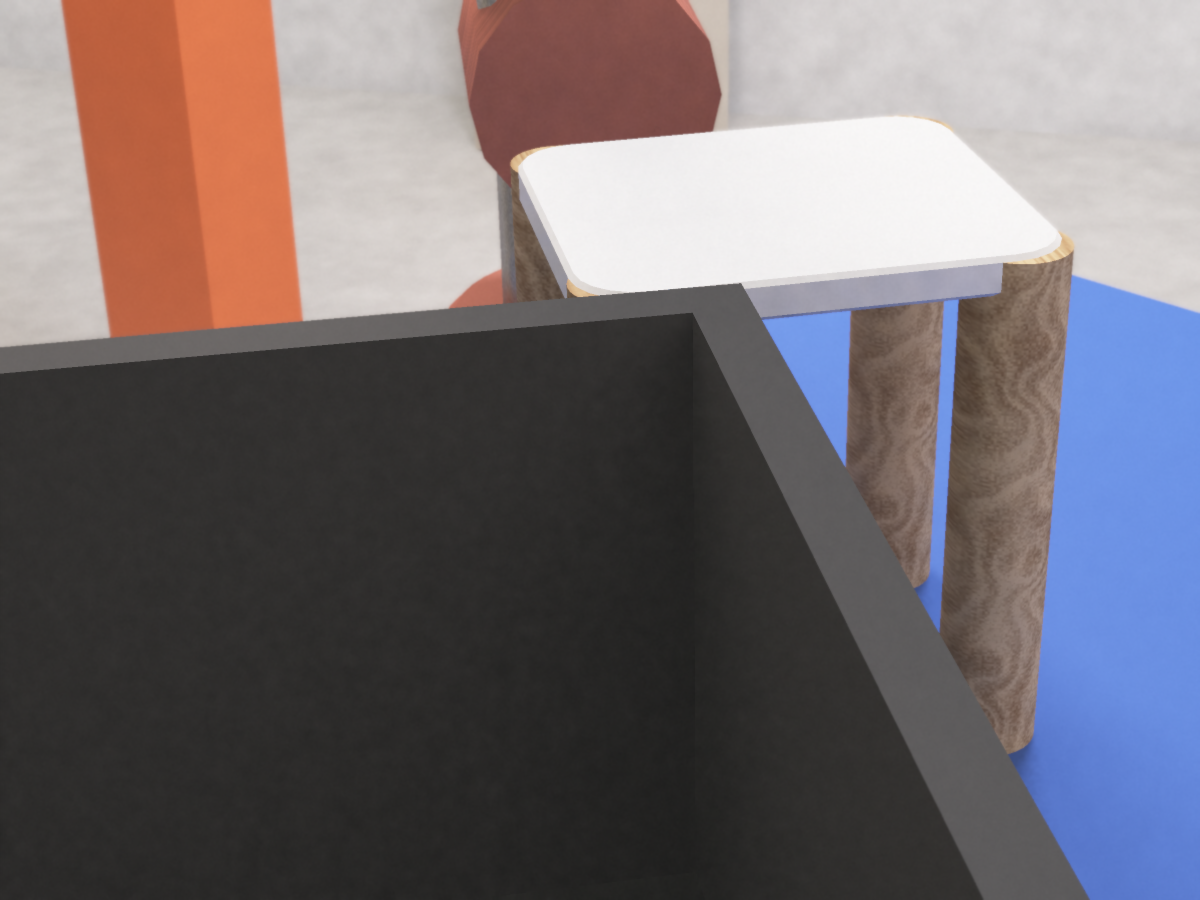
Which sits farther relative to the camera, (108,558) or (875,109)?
(875,109)

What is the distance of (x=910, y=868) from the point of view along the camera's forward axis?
0.794ft

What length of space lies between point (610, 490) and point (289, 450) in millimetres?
55

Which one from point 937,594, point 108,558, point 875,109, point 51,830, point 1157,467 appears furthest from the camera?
point 875,109

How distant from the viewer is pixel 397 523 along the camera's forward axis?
0.357 metres

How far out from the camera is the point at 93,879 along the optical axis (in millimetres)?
381

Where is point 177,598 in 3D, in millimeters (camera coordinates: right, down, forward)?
(-72, 25, 357)

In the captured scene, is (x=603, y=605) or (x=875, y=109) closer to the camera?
(x=603, y=605)

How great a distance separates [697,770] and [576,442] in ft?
0.238

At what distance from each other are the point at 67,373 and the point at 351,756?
89 mm

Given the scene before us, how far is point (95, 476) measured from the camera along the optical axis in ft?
1.131

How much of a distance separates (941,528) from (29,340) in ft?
7.079

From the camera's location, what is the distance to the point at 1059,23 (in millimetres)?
3031

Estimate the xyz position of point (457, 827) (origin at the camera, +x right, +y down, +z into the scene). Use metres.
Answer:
(-0.026, 0.070, 0.388)

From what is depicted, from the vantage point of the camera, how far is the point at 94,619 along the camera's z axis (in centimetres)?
35.7

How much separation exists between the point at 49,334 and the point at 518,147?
213.8 centimetres

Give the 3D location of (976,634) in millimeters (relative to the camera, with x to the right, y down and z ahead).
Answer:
(76, 37, 425)

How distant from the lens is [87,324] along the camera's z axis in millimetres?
2569

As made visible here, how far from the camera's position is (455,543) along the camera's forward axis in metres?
0.361

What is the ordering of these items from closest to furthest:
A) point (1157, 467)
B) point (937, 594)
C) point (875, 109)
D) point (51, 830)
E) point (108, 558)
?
point (108, 558) < point (51, 830) < point (937, 594) < point (1157, 467) < point (875, 109)

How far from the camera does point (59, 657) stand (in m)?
0.359

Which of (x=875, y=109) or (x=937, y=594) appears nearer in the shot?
(x=937, y=594)

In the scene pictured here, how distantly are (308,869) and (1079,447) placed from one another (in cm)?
26.3
